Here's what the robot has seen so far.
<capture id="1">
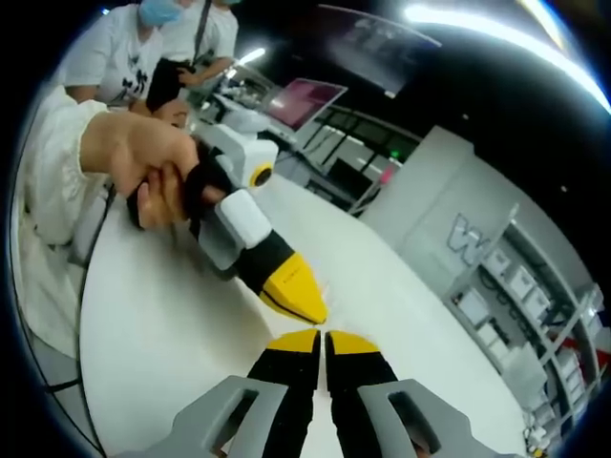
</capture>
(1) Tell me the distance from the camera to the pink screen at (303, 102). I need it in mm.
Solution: roughly 589 mm
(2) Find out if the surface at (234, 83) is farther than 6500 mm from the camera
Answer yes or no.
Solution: no
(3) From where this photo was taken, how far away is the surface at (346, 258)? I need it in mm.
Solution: roughly 449 mm
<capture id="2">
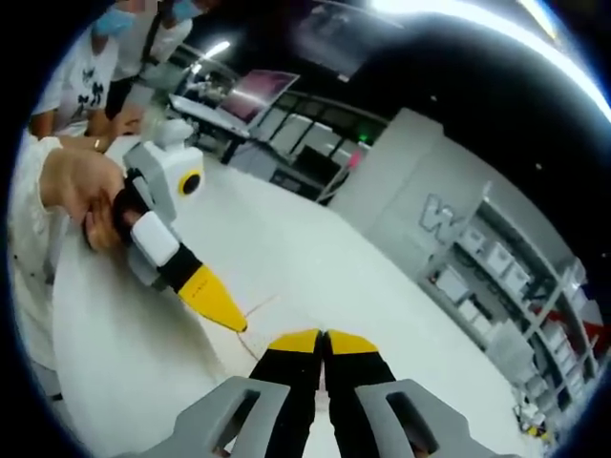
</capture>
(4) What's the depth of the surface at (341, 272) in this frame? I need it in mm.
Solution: roughly 485 mm
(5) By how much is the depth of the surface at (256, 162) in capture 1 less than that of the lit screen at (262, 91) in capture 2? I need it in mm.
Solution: 375 mm
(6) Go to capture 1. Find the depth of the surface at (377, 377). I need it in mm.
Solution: roughly 61 mm
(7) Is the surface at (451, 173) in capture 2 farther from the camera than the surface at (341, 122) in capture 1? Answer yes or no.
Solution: no
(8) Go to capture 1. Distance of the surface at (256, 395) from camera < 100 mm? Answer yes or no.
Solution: yes
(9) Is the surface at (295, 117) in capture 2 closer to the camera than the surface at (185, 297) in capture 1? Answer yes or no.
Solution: no
